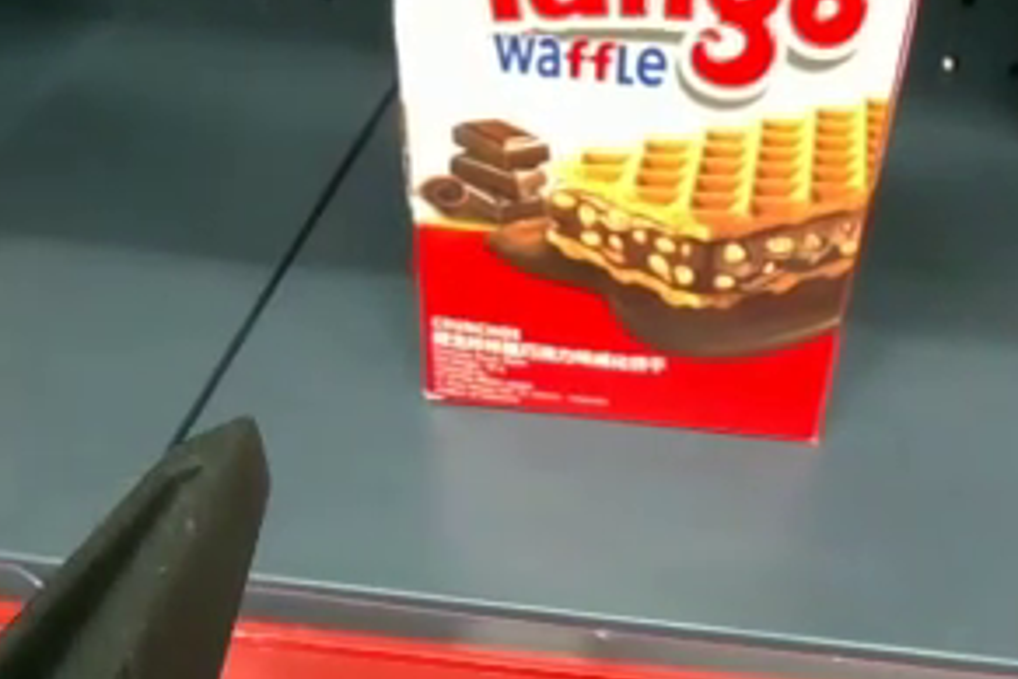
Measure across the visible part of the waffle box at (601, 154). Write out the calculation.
True size ≈ 9.6 cm
Opposite edges: (407, 154), (883, 154)
Apparent size = 883 - 407 = 476 px
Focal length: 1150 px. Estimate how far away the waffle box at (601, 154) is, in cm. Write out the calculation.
Distance from the camera = focal length · true size / apparent size = 1150 · 9.6 / 476 = 23.2 cm
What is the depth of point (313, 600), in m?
0.233
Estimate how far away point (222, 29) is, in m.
0.438
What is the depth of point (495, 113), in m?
0.228
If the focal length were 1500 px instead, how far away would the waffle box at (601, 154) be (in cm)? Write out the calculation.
Distance from the camera = focal length · true size / apparent size = 1500 · 9.6 / 476 = 30.3 cm
